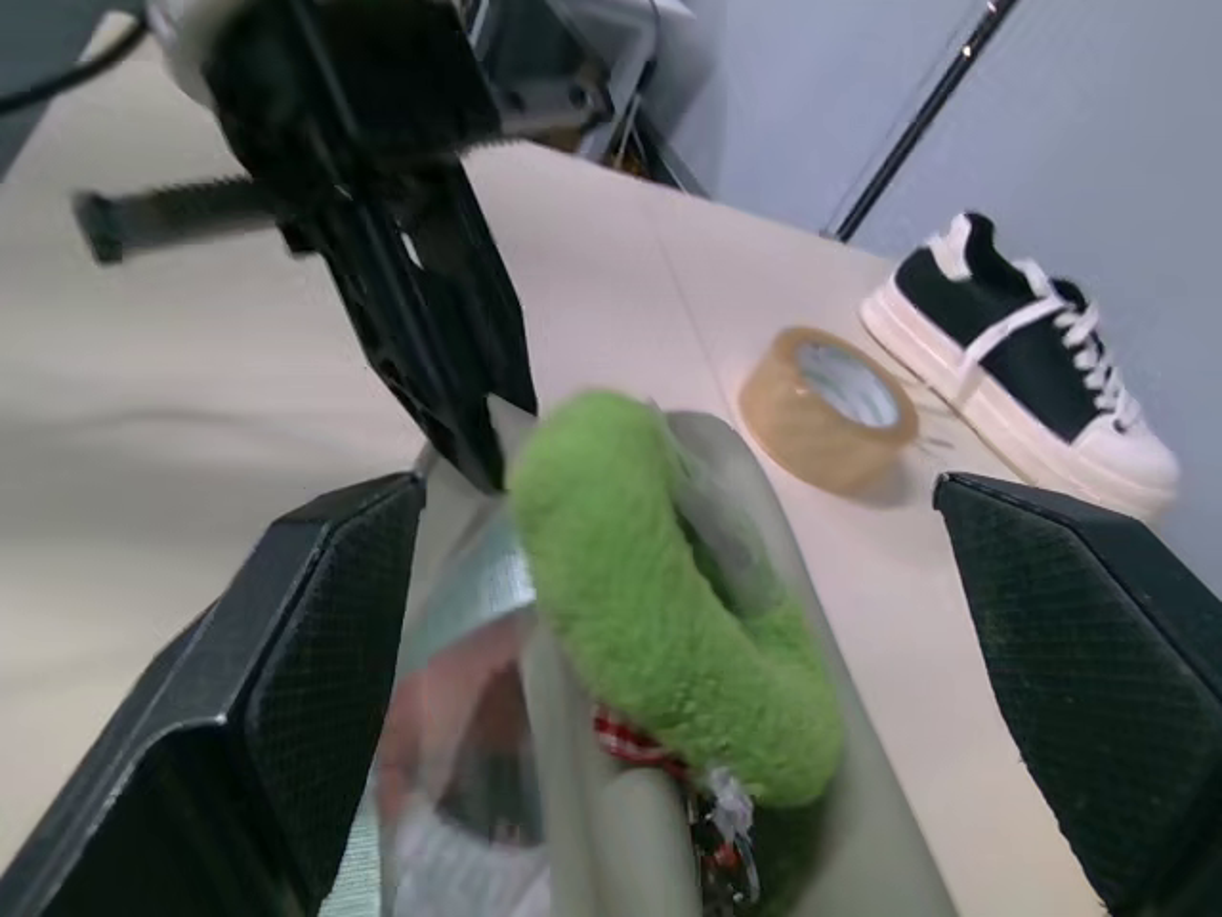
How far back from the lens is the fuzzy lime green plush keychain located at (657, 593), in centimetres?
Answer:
9.2
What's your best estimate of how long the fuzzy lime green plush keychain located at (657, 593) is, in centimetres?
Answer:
6.2
